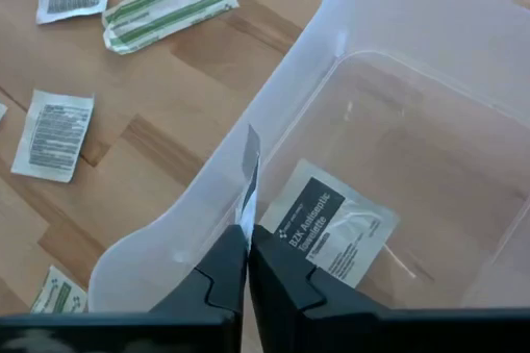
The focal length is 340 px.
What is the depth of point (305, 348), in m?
0.060
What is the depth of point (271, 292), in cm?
7.9
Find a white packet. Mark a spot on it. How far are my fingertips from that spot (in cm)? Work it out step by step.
Where the fingertips would meet: pixel (253, 242), depth ≈ 10.9 cm
White packet: pixel (60, 112), depth ≈ 22.0 cm
Forward = object depth - fingertip depth = 22.0 - 10.9 = 11.1 cm
Right of the fingertips ≈ -11.5 cm
Down from the fingertips ≈ -6.5 cm
Straight-line distance = sqrt(forward^2 + right^2 + down^2) = sqrt(11.1^2 + (-11.5)^2 + (-6.5)^2) = 17.3 cm
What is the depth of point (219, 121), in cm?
20.1
